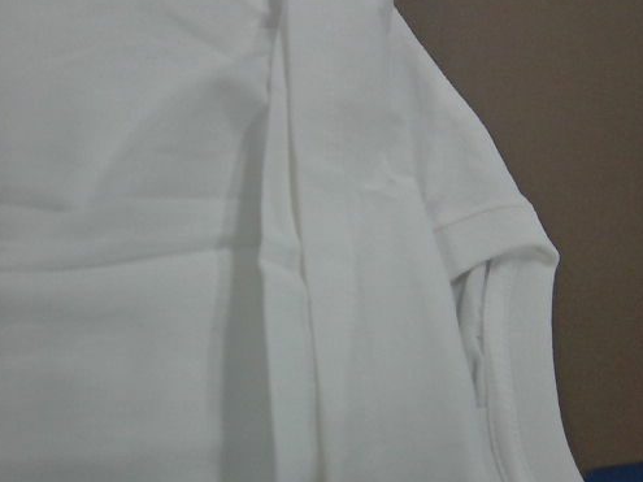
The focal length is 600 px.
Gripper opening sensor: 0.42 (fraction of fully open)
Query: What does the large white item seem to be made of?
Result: Soft woven or knitted fabric
Query: Next: the spot at pixel (286, 433) or the spot at pixel (563, 118), which is closer to the camera?
Result: The spot at pixel (286, 433) is the nearer one.
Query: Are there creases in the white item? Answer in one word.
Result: Yes
Query: Please report the distance between the lens and the spot at pixel (492, 226). No need to be exact.
Result: 228mm.
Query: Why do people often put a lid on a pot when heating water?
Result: A lid keeps heat in, so the water boils sooner.
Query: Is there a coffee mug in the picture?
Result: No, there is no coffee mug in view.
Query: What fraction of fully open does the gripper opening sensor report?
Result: The gripper opening sensor reports 0.42 of fully open.
Query: Tell me the distance from the camera to the spot at pixel (600, 200). No need to be exact.
Result: About 265mm.
Query: The spot at pixel (611, 270) and the spot at pixel (70, 302): which one is nearer to the camera?
Result: The closer one is the spot at pixel (70, 302).
